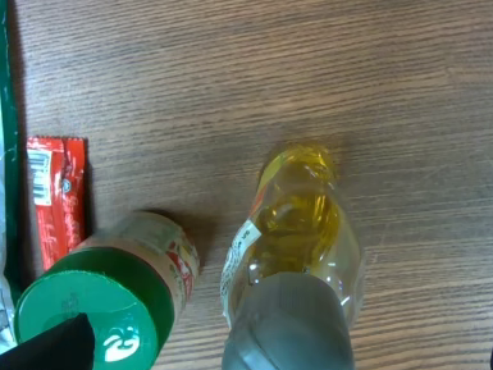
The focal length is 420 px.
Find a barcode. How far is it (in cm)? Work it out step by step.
Pixel: (39, 156)
Edge pixels: (39, 150), (39, 204)
Size in pixels = 204 - 150 = 54 px
Physical size: about 3.2 cm
Depth = focal length * physical size / size in pixels = 420 * 3.2 / 54 = 24.9 cm
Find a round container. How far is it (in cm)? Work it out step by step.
Pixel: (122, 279)
Edge pixels: (63, 257), (167, 336)
Size in pixels = sqrt((167 - 63)^2 + (336 - 257)^2) = 131 px
Physical size: about 5.9 cm
Depth = focal length * physical size / size in pixels = 420 * 5.9 / 131 = 18.9 cm
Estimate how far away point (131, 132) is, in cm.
24.4
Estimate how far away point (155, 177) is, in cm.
25.1
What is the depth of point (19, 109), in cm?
24.2
